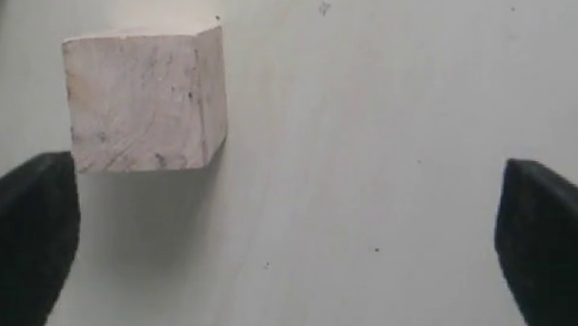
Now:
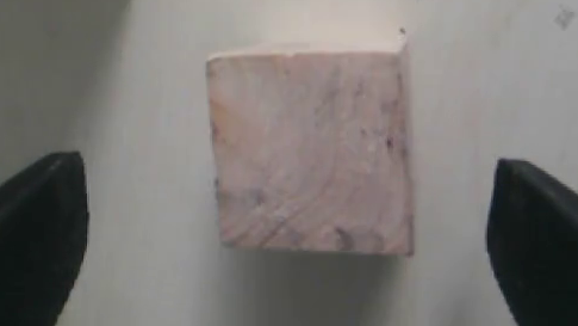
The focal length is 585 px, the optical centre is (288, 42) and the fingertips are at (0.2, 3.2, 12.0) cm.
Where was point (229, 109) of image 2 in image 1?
[80, 76]
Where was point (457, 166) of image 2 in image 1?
[255, 113]
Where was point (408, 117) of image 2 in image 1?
[209, 78]
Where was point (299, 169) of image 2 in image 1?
[130, 116]
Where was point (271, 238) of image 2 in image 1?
[111, 164]
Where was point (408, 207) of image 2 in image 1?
[202, 135]
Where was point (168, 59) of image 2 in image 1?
[36, 41]
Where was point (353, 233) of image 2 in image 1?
[166, 156]
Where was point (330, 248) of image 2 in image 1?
[151, 168]
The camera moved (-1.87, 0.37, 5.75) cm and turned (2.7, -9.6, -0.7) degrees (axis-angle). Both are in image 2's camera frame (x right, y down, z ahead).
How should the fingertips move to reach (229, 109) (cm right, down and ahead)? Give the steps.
Same point in image 1: (80, 76)
Lens distortion: small
Corrected for the turn = (80, 76) rotated by (-2.7, 9.6, 0.7) degrees = (184, 100)
Parallax in x = 184 - 229 = -45 px
Pixels from centre = 184 - 288 = -104 px
Depth = (focal length × move right - pixels from centre × move ahead) / parallax = (585 × (-1.87) - (-104) × 5.75) / (-45) = (-1093.95 - (-598)) / (-45) = -495.95 / (-45) = 11.0 cm
Right of the camera = (x - centre x) × depth / focal length = (229 - 288) × 11.0 / 585 = -1.1 cm
Down from the camera = (y - centre y) × depth / focal length = (109 - 42) × 11.0 / 585 = 1.3 cm
Offset = (right, down, depth) - fingertips = (-1.1, 1.3, 11.0) - (0.2, 3.2, 12.0) = (-1.3, -1.9, -1.0) cm
Between the fingers? no
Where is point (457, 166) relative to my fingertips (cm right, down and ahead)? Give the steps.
Same point in image 1: (255, 113)
Lens distortion: small
Corrected for the turn = (255, 113) rotated by (-2.7, 9.6, 0.7) degrees = (352, 142)
Parallax in x = 352 - 457 = -105 px
Pixels from centre = 352 - 288 = 64 px
Depth = (focal length × move right - pixels from centre × move ahead) / parallax = (585 × (-1.87) - 64 × 5.75) / (-105) = (-1093.95 - 368) / (-105) = -1461.95 / (-105) = 13.9 cm
Right of the camera = (x - centre x) × depth / focal length = (457 - 288) × 13.9 / 585 = 4.0 cm
Down from the camera = (y - centre y) × depth / focal length = (166 - 42) × 13.9 / 585 = 2.9 cm
Offset = (right, down, depth) - fingertips = (4.0, 2.9, 13.9) - (0.2, 3.2, 12.0) = (3.8, -0.3, 1.9) cm
Between the fingers? no
